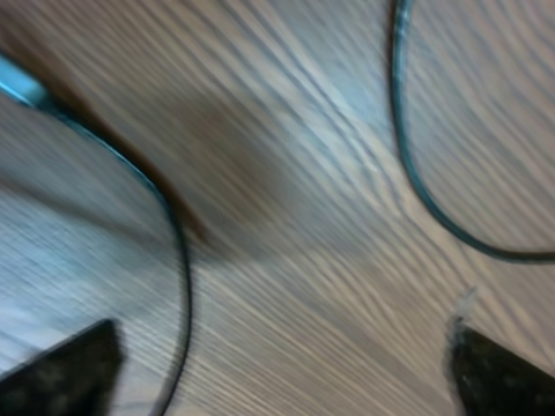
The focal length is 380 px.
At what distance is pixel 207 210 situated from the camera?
0.163 m

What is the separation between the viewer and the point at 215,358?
0.192 metres

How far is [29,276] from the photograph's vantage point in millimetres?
160

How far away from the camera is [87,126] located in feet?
0.469

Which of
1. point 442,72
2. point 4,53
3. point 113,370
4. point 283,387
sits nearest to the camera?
point 113,370

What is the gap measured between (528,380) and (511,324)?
0.627ft

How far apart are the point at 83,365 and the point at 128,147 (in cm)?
9.2

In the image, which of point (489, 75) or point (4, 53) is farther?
point (489, 75)

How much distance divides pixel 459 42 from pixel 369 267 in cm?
11.1

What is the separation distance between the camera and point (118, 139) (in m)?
0.147

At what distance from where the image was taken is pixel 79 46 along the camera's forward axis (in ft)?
0.439

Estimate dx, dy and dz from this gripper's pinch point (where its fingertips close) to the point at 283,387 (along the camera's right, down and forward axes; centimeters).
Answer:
(0.1, 6.6, 11.2)

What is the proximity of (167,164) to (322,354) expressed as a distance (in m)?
0.129

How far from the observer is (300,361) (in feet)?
0.665

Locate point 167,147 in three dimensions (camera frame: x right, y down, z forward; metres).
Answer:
(-0.044, -0.024, 0.151)

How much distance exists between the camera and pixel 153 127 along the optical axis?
148mm

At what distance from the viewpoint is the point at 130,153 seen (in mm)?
149

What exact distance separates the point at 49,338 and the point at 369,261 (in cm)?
15.3

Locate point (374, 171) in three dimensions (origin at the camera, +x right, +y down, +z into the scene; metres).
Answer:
(0.044, -0.017, 0.171)

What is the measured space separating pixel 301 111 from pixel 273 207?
4.3cm

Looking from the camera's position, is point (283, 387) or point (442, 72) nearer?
point (442, 72)

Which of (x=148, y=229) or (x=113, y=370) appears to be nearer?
(x=113, y=370)

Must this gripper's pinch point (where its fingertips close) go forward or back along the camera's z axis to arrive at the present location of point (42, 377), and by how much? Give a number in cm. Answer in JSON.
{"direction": "back", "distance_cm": 2.9}

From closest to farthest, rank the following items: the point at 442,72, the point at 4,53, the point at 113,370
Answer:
the point at 113,370 → the point at 4,53 → the point at 442,72

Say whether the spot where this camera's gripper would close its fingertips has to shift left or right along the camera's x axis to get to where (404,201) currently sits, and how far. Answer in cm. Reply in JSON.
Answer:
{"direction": "right", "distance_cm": 5.9}

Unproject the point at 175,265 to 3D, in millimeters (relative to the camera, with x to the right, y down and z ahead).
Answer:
(-46, 26, 170)

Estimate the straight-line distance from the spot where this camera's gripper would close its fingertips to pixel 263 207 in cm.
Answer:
8.0
